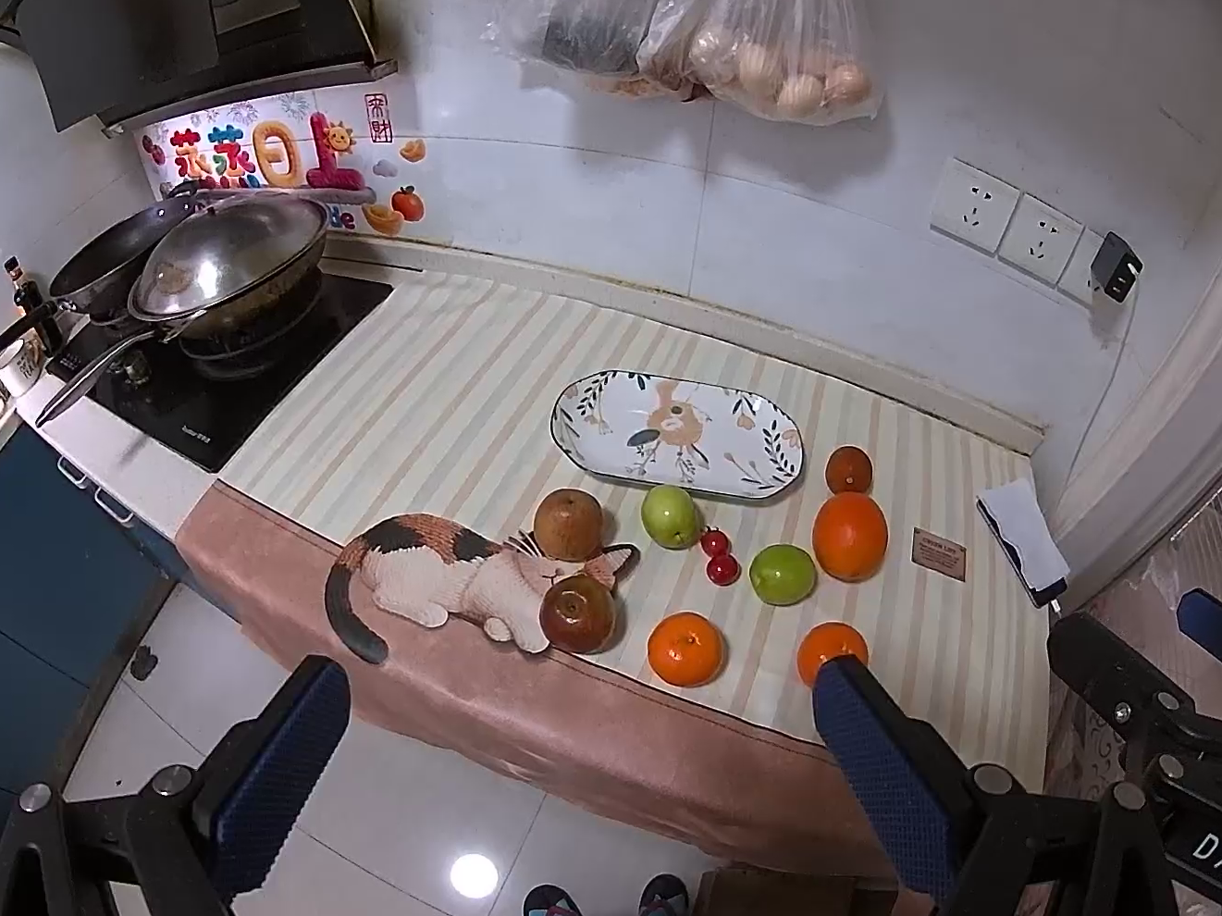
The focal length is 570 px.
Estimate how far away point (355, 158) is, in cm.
72.5
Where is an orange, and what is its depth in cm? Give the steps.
Location: (685, 648)
Edges: (685, 612), (685, 686)
Size in the image = 686 − 612 = 74 px
Actual size ≈ 6.2 cm
Depth = focal length × actual size ÷ size in the image = 570 × 6.2 ÷ 74 = 47.8 cm
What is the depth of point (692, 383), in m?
0.647
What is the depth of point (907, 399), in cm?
67.4
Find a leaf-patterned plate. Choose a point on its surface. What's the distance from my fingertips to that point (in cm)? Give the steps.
Where the fingertips would meet: at (576, 639), depth ≈ 13.1 cm
Leaf-patterned plate: at (633, 427), depth ≈ 63.4 cm
Ahead = object depth − fingertip depth = 63.4 − 13.1 = 50.3 cm
Right of the fingertips ≈ 6.2 cm
Down from the fingertips ≈ -10.8 cm
Straight-line distance = √(ahead² + right² + down²) = √(50.3² + 6.2² + (-10.8)²) = 51.8 cm
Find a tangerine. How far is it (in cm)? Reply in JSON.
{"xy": [833, 639], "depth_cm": 43.9}
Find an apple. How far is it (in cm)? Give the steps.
Location: (669, 513)
Edges: (659, 485), (680, 548)
Size in the image = √((680 − 659)² + (548 − 485)²) = 66 px
Actual size ≈ 6.3 cm
Depth = focal length × actual size ÷ size in the image = 570 × 6.3 ÷ 66 = 54.4 cm
